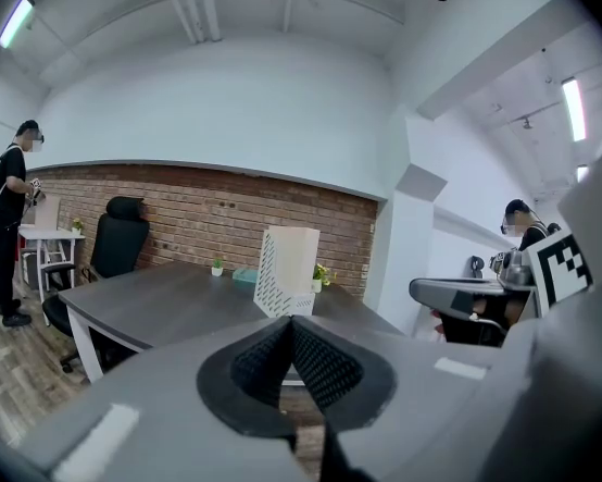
Q: Let me know the depth of point (157,255). Roughly is fine. Write numbers in words.
A: ninety-six centimetres
Q: Which is closer to the camera if you compare the file holder at pixel (276,288) and point (157,230)?
A: the file holder at pixel (276,288)
Q: Which is at less depth: point (421,198) or the folder at pixel (296,254)?
A: the folder at pixel (296,254)
Q: Give the depth of point (182,235) relative to the camera. Roughly is fine. Write numbers in words.
A: one hundred centimetres
Q: Straight-line distance, point (157,230) to point (368,325)? Roughly is fine. Write numbers in words.
A: one hundred forty-three centimetres
Q: Looking at this photo, would you say point (276,192) is nearer to the camera than point (368,325)? Reply YES or NO.
A: NO
Q: Compute the depth of point (247,244) in camera coordinates. Roughly is fine. Write numbers in words.
A: one hundred seven centimetres
